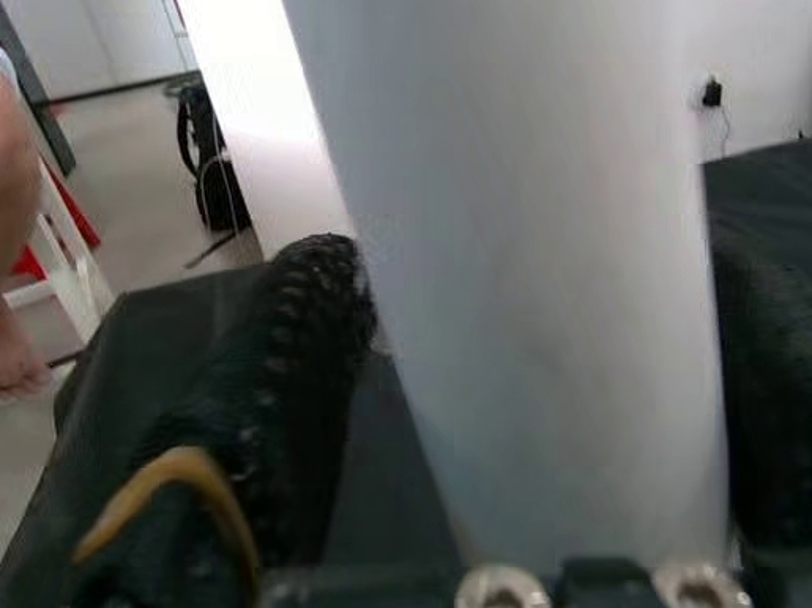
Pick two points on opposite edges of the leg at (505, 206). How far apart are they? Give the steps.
Actual span ≈ 3.4 cm
Endpoints: (354, 227), (701, 179)
Span in the image = √((701 - 354)² + (227 - 179)²) = 350 px
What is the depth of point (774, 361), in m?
0.061
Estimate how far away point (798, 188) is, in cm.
47.7
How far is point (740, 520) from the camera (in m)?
0.067
